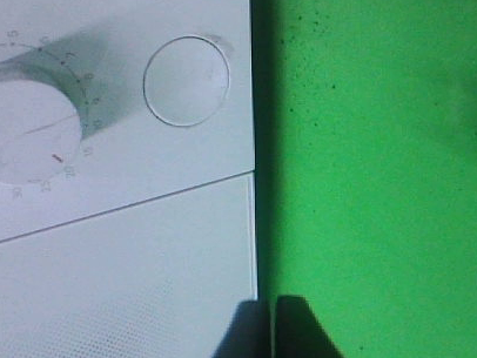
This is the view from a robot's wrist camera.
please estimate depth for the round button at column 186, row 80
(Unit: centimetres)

21.9 cm.

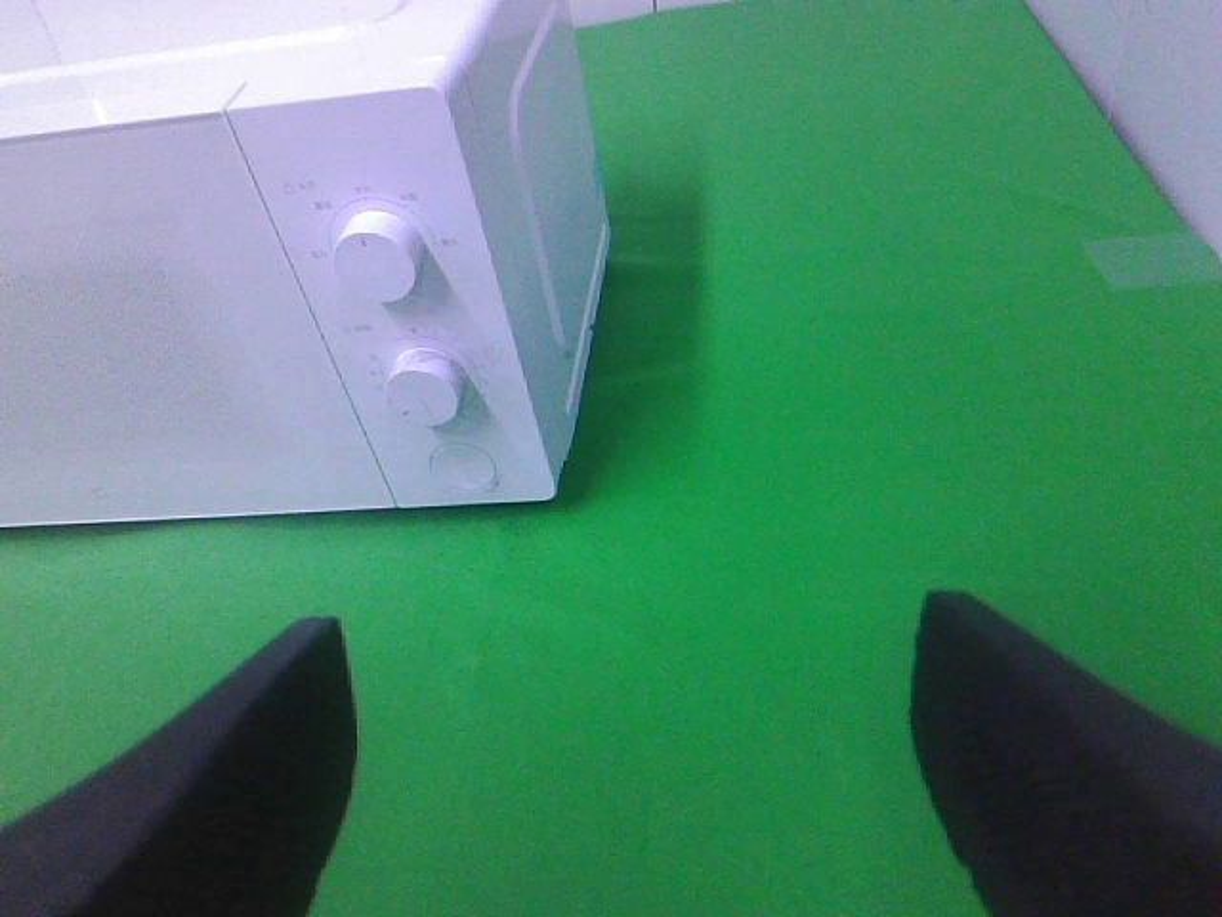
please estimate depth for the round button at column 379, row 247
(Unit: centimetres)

40.7 cm.

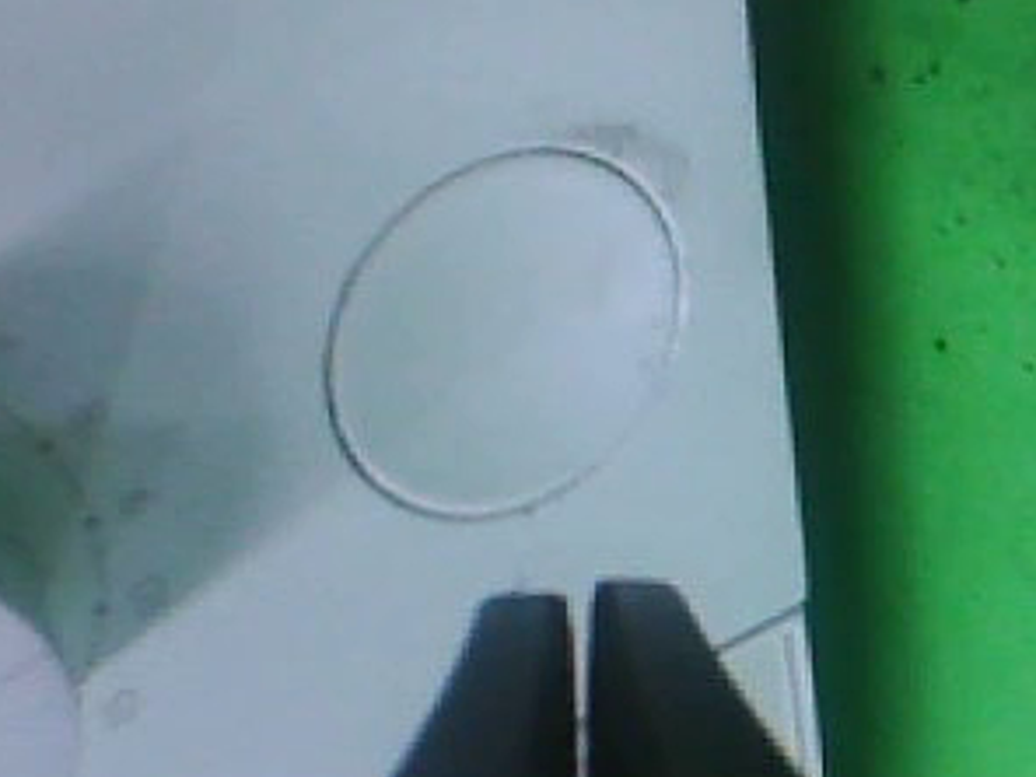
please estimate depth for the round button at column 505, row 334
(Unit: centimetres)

15.2 cm.

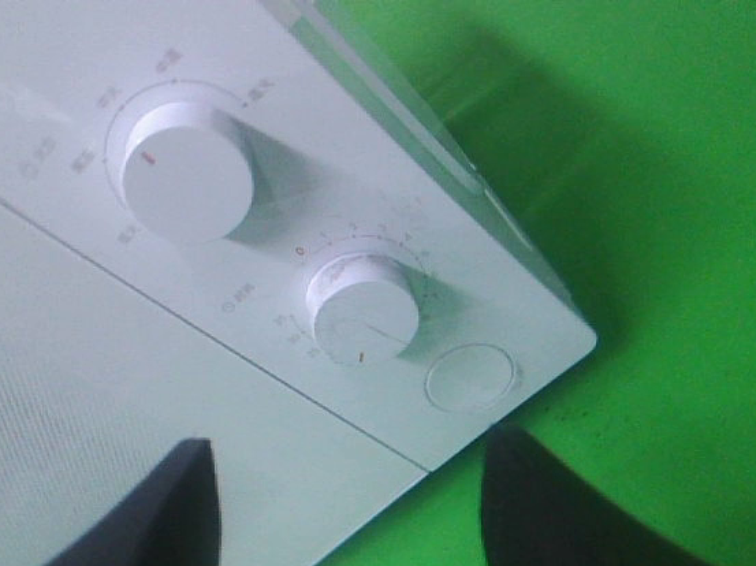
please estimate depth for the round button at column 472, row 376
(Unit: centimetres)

26.6 cm.

